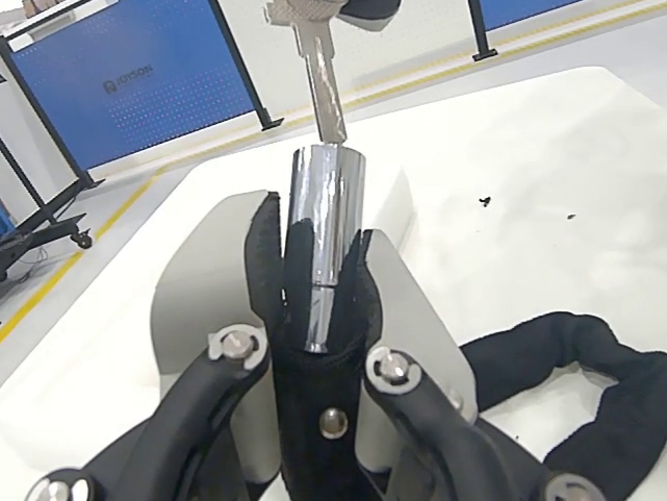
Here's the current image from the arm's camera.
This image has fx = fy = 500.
What's the physical length of the polished chrome cylinder at x=328, y=171? Tell me briefly.
Answer: Approximately 5.1 cm.
is the polished chrome cylinder at x=328, y=171 over 4 cm wide
Answer: no
